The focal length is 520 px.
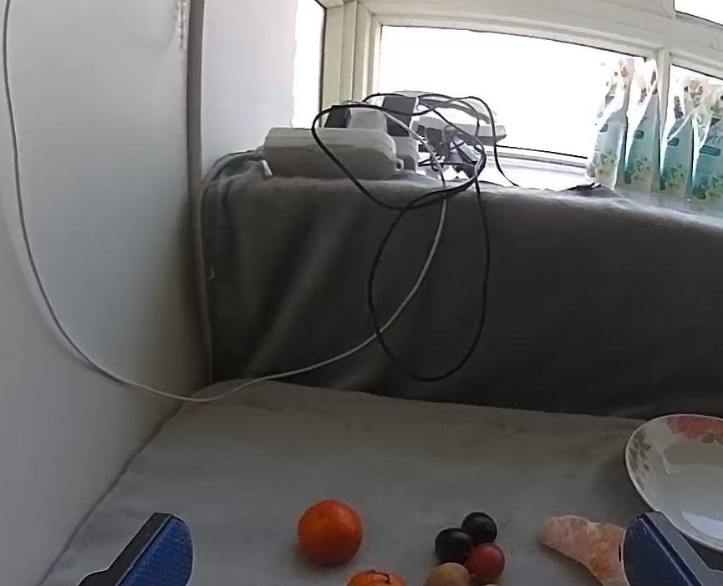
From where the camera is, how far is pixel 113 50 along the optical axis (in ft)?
1.04

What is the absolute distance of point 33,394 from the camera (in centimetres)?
26.9

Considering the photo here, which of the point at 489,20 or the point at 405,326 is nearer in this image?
the point at 405,326

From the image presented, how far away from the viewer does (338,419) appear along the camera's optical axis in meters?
0.43

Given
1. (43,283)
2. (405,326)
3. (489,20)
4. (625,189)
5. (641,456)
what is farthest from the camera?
(489,20)

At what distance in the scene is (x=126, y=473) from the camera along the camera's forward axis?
0.35 metres

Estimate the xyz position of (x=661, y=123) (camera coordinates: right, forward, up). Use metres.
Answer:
(0.485, 0.720, 0.302)

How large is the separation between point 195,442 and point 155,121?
0.27 meters

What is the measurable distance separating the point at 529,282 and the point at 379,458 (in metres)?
0.20

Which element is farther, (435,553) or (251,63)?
(251,63)

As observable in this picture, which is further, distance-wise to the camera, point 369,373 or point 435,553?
point 369,373

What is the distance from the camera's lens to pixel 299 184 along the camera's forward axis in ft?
1.49

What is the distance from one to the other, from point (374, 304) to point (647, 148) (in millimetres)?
578

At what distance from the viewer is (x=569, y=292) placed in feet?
1.42

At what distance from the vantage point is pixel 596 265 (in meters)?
0.42

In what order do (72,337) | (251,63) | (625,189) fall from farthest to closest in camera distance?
1. (625,189)
2. (251,63)
3. (72,337)

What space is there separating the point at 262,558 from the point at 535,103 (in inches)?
44.38

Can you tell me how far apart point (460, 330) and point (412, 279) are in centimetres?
6.4

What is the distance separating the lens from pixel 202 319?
1.619 feet

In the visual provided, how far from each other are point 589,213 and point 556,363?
0.14m

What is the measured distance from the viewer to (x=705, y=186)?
0.72m

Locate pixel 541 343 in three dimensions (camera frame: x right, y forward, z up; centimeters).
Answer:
(16.5, 45.3, -4.4)

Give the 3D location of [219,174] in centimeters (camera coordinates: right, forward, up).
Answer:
(-13.8, 47.8, 11.7)
